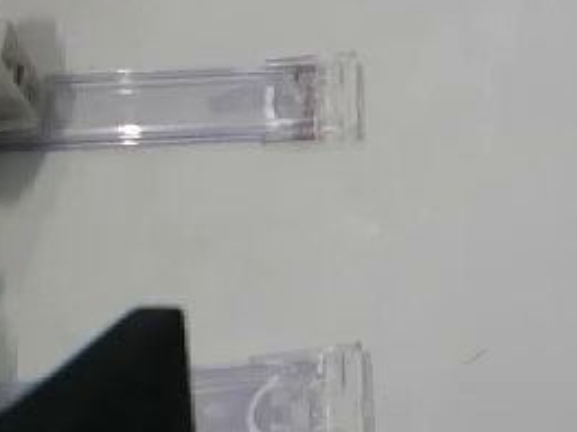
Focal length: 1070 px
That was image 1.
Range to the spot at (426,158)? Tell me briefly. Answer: Somewhere near 392 mm.
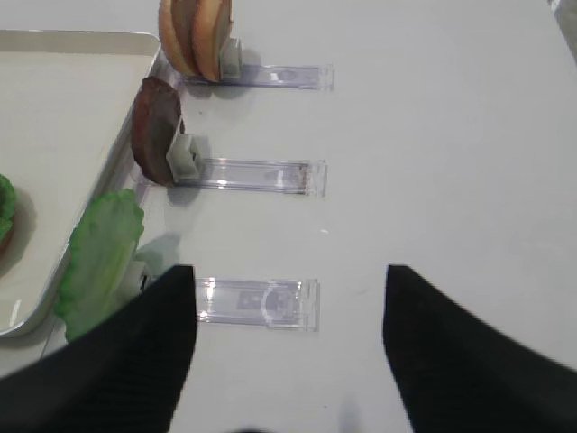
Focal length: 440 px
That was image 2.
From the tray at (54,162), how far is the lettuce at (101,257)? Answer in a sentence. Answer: It's about 200 mm.
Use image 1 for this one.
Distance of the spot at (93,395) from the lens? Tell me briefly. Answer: Estimated at 99 mm.
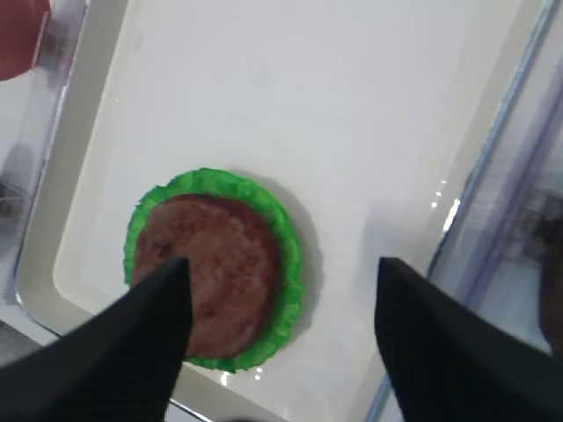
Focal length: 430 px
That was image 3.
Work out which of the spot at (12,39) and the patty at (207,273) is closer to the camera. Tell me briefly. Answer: Looks like the patty at (207,273).
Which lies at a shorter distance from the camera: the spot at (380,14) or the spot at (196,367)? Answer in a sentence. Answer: I'd say the spot at (380,14).
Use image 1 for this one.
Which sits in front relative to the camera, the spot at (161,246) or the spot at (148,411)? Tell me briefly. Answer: Should be the spot at (148,411).
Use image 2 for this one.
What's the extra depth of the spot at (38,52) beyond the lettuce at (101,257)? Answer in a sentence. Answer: The gap is 258 mm.
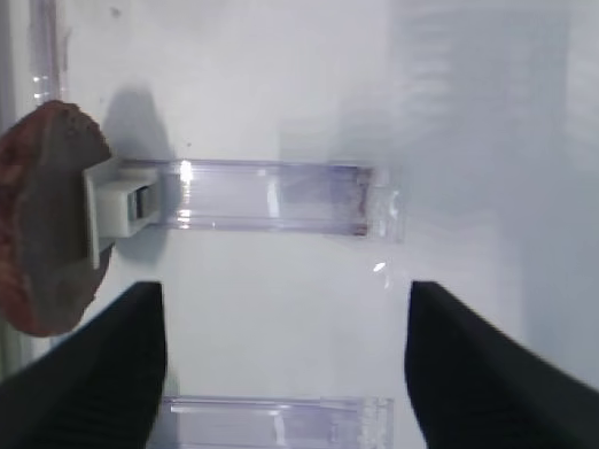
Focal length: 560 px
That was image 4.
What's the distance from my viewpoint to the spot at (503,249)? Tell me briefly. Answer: Depth: 273 mm.
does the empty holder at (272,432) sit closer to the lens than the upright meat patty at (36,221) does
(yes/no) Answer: no
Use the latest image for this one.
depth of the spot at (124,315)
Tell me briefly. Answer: Close to 100 mm.
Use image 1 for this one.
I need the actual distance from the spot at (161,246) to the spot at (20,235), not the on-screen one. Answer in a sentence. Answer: It's about 49 mm.
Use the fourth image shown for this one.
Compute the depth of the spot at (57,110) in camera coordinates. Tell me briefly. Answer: Maybe 208 mm.
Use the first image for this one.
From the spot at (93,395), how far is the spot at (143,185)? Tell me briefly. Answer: Somewhere around 303 mm.
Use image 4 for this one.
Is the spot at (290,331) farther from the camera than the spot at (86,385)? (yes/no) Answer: yes
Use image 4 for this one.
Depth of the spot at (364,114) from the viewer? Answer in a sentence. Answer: It's roughly 259 mm from the lens.
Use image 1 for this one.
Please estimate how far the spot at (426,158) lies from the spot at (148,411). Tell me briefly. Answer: Best guess: 294 mm.
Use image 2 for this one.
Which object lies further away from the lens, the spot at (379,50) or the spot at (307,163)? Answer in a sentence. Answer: The spot at (379,50) is more distant.
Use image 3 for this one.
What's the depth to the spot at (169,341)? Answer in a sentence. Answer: I'd say 102 mm.
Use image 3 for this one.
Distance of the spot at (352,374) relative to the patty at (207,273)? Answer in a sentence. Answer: The distance is about 108 mm.
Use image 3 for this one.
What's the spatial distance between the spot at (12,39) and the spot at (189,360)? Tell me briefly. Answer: approx 228 mm
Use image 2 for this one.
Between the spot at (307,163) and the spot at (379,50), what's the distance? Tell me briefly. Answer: Somewhere around 196 mm.
